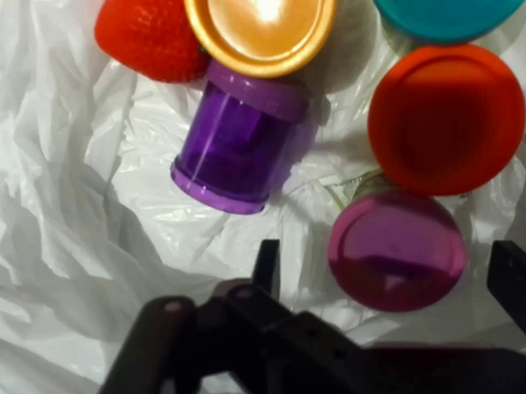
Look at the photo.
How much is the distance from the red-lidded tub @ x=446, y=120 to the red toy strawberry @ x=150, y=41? 0.115 m
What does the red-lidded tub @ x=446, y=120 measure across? 0.053 m
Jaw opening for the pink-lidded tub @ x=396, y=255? 0.053 m
